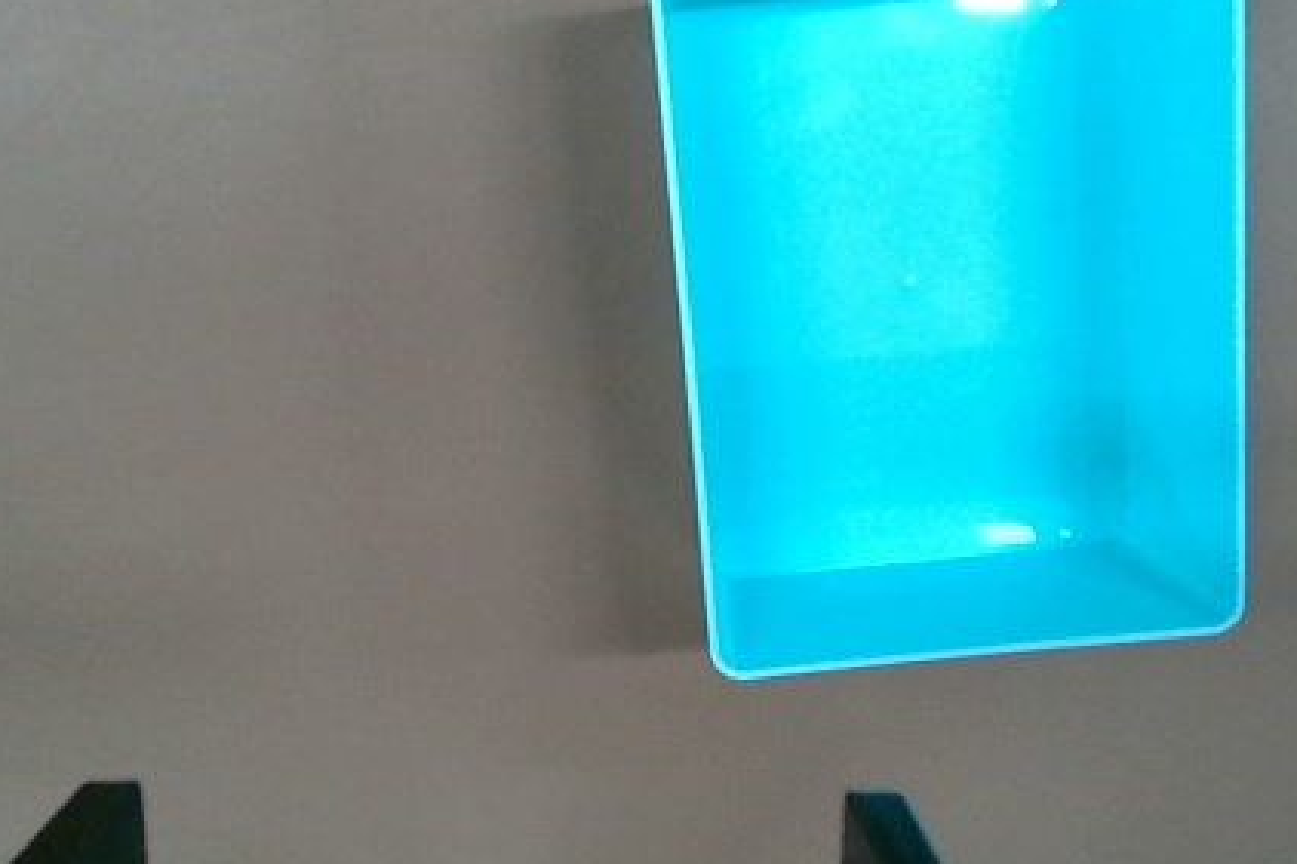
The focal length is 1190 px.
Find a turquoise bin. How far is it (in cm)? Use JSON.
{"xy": [954, 133], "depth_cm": 58.1}
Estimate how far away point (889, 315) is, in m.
0.597
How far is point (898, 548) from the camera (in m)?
0.619
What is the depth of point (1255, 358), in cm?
60.3
